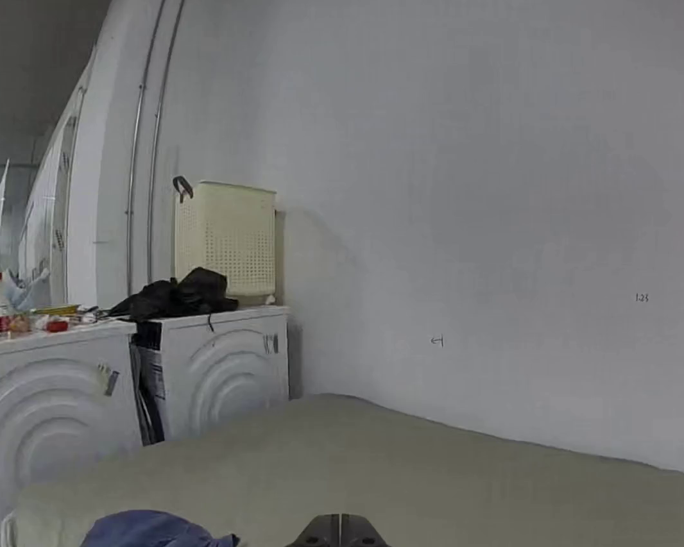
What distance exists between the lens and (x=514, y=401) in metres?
0.990

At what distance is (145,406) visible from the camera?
0.982 meters

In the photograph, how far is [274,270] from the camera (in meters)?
1.547

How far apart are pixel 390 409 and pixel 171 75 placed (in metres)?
2.144

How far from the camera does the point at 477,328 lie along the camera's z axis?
108.8 centimetres

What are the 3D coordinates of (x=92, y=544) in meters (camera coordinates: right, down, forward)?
(-0.429, 0.419, 0.392)

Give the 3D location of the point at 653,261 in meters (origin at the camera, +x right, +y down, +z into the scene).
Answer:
(0.852, -0.088, 0.778)

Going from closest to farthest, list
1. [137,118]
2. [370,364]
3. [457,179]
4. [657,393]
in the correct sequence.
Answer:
[657,393] → [457,179] → [370,364] → [137,118]

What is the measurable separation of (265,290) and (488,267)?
880mm

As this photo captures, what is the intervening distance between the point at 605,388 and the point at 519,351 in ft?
0.945

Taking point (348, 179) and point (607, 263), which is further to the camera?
point (348, 179)

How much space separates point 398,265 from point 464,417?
568 millimetres

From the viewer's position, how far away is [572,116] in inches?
36.39

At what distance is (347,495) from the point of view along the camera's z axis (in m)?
0.632

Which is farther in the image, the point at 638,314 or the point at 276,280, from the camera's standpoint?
the point at 276,280

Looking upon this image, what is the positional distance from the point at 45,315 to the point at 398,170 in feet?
4.066

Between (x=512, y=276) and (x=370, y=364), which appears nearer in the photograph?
(x=512, y=276)

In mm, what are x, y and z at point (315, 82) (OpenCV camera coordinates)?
(-118, -877, 1544)

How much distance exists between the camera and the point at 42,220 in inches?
92.08

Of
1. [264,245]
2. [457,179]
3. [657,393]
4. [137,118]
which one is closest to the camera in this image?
[657,393]

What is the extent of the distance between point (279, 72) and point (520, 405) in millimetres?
1801

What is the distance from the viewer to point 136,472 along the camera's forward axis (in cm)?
66.7

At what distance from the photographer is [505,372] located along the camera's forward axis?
1021mm
